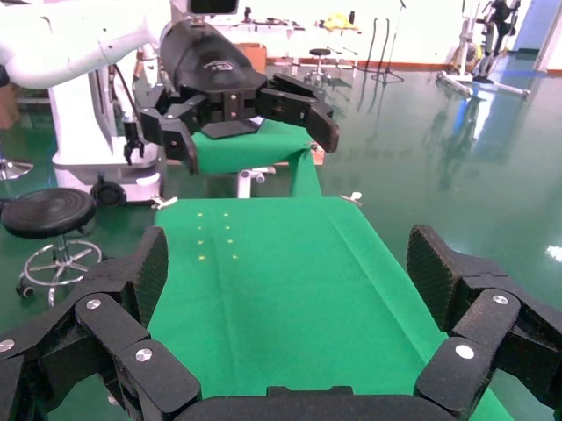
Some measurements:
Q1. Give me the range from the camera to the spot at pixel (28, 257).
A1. The depth is 1.59 metres.

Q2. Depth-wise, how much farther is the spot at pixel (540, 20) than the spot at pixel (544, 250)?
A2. It's 3.25 metres farther away.

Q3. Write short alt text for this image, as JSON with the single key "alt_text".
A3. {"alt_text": "View from a robot's wrist, with black gripper fingers over a green cloth surface and another robot arm with a black gripper facing it."}

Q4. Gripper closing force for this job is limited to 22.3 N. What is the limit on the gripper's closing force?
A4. 22.3 N

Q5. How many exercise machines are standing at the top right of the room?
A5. One

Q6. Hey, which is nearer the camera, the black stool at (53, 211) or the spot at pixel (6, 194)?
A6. The black stool at (53, 211) is in front.

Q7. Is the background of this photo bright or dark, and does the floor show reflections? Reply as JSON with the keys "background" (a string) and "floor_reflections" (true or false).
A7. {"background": "bright", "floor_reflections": true}

